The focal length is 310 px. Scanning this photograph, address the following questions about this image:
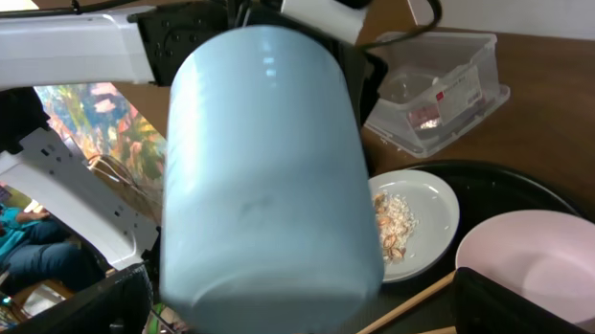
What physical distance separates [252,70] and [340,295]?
0.072m

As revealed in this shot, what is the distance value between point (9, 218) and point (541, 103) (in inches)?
79.49

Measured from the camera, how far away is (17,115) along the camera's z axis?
0.327 metres

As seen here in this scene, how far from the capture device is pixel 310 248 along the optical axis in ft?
0.241

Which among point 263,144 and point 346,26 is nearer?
point 263,144

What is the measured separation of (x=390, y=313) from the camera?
1.156 ft

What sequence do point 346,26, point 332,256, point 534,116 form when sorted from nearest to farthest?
point 332,256, point 346,26, point 534,116

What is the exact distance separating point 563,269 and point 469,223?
0.106m

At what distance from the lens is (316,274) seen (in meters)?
0.073

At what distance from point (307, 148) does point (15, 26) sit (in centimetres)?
30.0

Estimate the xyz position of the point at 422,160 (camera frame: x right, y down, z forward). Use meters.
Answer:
(0.208, -0.011, 0.520)

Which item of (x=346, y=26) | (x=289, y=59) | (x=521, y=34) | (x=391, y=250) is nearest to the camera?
(x=289, y=59)

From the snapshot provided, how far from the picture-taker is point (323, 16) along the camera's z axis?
0.181 meters

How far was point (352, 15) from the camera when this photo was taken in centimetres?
18.2

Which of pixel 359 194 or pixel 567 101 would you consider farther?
pixel 567 101

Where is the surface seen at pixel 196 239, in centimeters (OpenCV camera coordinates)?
(-2.4, 1.8, 7.5)

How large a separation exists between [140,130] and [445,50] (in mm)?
2055

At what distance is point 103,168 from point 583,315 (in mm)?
2586

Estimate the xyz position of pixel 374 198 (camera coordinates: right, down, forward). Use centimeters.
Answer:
(12.5, 5.2, 50.9)

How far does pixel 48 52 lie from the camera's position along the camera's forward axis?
0.255 metres

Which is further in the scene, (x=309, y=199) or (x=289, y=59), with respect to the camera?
(x=289, y=59)

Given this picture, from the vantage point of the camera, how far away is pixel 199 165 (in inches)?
3.34

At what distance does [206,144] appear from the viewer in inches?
3.46
